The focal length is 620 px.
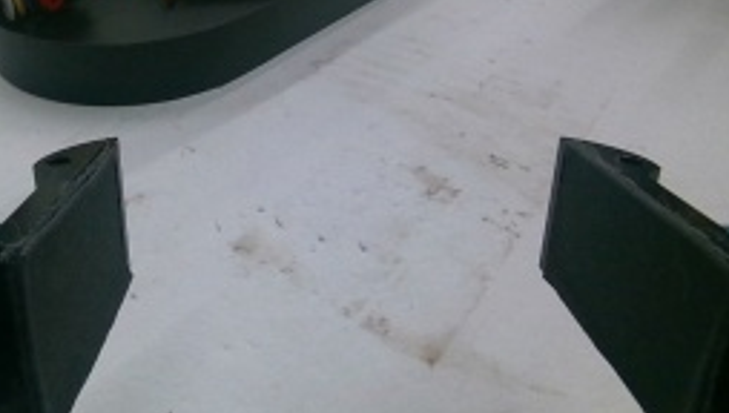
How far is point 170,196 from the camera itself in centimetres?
21.7

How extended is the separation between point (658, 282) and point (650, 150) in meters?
0.196

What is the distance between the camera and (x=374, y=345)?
178 mm

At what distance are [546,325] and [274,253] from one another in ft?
0.275

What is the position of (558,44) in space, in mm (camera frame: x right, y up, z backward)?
(99, 85, -335)

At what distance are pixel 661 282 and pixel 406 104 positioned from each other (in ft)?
0.655

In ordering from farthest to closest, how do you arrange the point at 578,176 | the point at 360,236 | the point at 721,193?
the point at 721,193, the point at 360,236, the point at 578,176

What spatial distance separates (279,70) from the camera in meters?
0.294

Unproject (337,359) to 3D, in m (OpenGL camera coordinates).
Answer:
(-0.008, -0.042, -0.173)

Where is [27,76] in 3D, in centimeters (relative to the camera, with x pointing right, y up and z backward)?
(-14.8, 5.7, -25.3)

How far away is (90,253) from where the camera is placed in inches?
3.41

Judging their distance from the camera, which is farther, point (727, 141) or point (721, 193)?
point (727, 141)

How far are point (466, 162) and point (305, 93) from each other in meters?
0.080

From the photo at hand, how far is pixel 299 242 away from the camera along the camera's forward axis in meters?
0.205

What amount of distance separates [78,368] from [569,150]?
0.084 metres

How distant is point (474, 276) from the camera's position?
0.202 meters

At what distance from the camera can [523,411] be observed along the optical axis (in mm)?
167

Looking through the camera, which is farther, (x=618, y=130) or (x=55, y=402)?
(x=618, y=130)

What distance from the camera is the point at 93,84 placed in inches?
9.84

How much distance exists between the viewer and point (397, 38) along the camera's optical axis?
327 mm

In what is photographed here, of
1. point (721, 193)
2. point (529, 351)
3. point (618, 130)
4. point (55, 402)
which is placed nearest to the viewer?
point (55, 402)

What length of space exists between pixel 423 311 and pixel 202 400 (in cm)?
6.9

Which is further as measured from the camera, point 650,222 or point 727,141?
point 727,141
